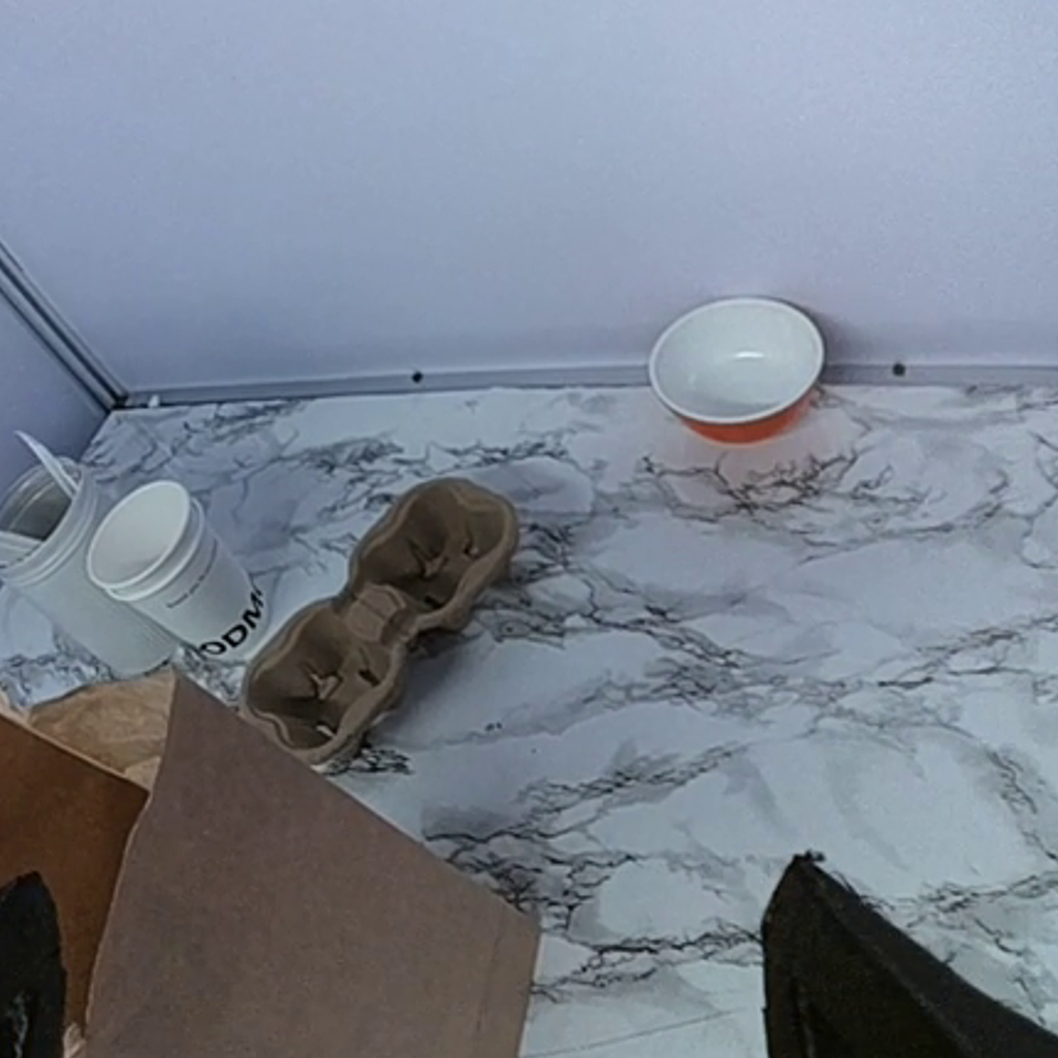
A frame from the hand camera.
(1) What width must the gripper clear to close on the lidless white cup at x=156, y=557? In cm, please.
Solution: Somewhere near 7.3 centimetres.
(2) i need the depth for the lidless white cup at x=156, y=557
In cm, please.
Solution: It's about 55.3 centimetres away.
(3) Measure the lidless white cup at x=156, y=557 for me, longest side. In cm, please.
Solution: 13.9 centimetres.
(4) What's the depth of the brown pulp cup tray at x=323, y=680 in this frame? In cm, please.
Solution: About 55.6 centimetres.
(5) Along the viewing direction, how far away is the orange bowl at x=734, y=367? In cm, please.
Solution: 55.3 centimetres.
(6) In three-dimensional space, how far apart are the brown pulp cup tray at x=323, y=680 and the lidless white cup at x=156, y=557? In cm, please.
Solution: I get 13.9 centimetres.
